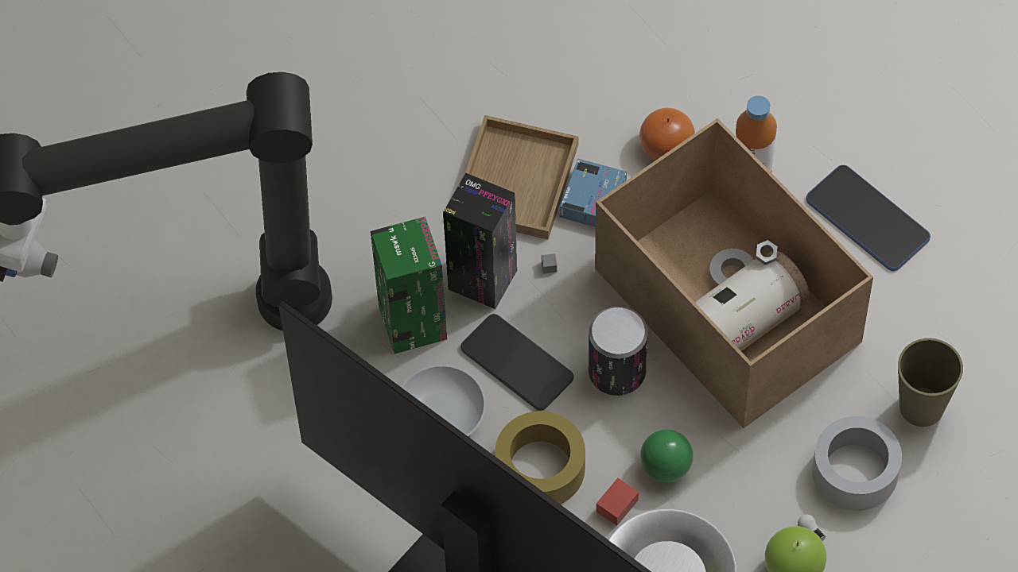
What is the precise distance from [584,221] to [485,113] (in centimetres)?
21.9

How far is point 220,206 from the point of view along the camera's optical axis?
162.25 inches

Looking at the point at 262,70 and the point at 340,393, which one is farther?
the point at 262,70

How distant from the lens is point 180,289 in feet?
13.32

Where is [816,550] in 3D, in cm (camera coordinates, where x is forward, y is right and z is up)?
(379.2, 37.5, -32.2)

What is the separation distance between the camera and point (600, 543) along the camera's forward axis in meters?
3.41

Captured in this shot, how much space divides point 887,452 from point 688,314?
11.94 inches

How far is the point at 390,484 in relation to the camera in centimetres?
374.8

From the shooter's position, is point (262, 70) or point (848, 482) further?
point (262, 70)

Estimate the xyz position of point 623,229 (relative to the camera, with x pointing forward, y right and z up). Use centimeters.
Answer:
(389.6, 14.3, 7.1)

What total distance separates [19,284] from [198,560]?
472mm

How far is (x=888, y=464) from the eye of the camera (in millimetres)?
3865

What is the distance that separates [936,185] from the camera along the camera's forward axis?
4118mm

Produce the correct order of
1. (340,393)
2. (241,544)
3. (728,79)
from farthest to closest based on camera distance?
(728,79) > (241,544) > (340,393)

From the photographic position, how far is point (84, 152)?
3658mm

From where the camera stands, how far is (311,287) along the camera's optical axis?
393.9cm

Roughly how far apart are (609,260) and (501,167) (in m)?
0.23
